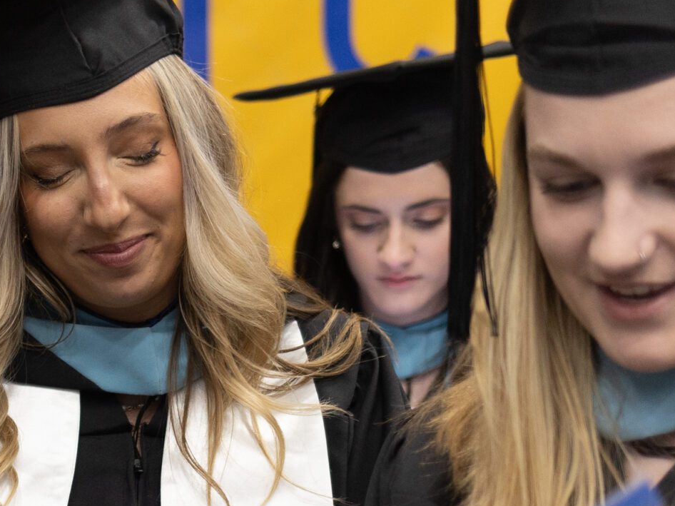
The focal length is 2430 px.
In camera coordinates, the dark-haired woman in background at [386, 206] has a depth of 2.2 m.
